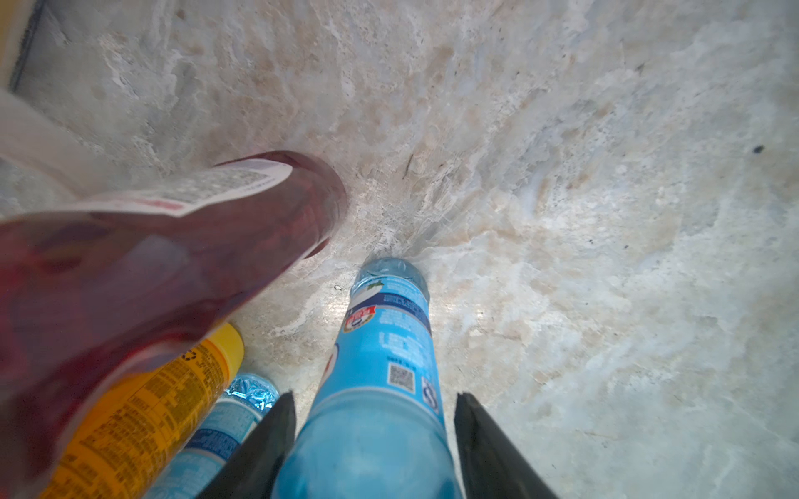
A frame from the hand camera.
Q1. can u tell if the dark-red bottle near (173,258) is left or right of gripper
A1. In the photo, the dark-red bottle near (173,258) is found to the left of the gripper.

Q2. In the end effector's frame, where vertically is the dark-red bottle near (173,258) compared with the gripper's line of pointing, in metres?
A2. Relative to where the jaws point in the wrist view, the dark-red bottle near (173,258) is 0.061 meters up.

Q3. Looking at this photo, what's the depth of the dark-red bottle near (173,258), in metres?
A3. Looking through the camera, the dark-red bottle near (173,258) is about 0.057 meters away.

